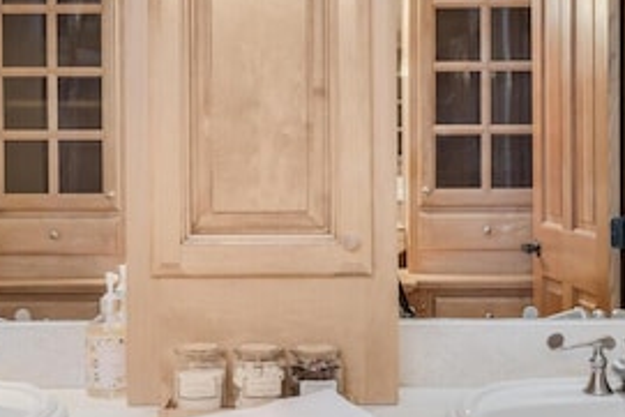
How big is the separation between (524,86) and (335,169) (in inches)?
15.1

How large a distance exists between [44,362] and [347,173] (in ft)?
2.09

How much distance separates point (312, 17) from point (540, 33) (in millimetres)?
423

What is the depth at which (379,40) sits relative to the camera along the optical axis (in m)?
1.77

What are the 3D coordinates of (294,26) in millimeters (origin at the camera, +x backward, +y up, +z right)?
(-1747, 308, -31)

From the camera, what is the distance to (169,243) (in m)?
1.76

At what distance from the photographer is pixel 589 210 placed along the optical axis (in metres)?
1.91

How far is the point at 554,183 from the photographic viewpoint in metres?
1.90

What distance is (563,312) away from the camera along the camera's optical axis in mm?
1913

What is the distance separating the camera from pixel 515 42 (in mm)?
1864

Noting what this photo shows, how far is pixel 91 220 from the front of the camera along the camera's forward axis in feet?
6.05

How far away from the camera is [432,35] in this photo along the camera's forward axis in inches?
72.6

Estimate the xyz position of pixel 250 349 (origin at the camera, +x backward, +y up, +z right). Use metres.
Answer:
(-1.73, -0.23, -0.10)

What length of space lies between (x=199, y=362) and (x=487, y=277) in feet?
1.82

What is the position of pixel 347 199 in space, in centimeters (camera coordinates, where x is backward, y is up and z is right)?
(-177, 2, 6)

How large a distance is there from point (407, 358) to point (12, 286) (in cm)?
72

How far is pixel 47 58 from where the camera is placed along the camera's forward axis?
1.84 metres

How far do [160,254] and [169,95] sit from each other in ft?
0.88
